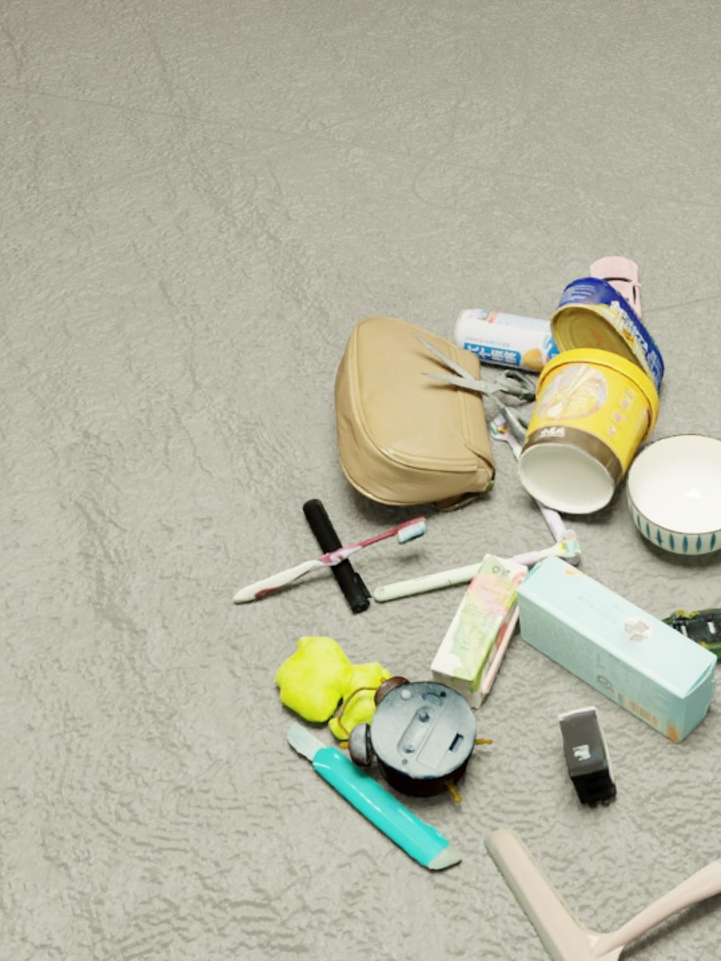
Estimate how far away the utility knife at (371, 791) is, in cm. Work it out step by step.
Edges: (289, 726), (453, 867)
True span parallel to the image plane: about 17.1 cm
Apparent span = sqrt((453 - 289)^2 + (867 - 726)^2) = 216 px
Focal length: about 1230 px
Depth = focal length * true span / apparent span = 1230 * 17.1 / 216 = 97.4 cm
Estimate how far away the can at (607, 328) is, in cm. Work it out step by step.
Edges: (550, 319), (664, 366)
True span parallel to the image plane: about 12.1 cm
Apparent span = sqrt((664 - 550)^2 + (366 - 319)^2) = 123 px
Depth = focal length * true span / apparent span = 1230 * 12.1 / 123 = 121.0 cm
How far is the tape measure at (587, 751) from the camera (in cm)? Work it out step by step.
Edges: (573, 711), (598, 806)
True span parallel to the image plane: about 7.7 cm
Apparent span = sqrt((598 - 573)^2 + (806 - 711)^2) = 98 px
Depth = focal length * true span / apparent span = 1230 * 7.7 / 98 = 96.6 cm
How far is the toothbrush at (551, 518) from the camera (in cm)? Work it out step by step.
Edges: (504, 415), (528, 565)
True span parallel to the image plane: about 14.4 cm
Apparent span = sqrt((528 - 504)^2 + (565 - 415)^2) = 152 px
Depth = focal length * true span / apparent span = 1230 * 14.4 / 152 = 116.5 cm
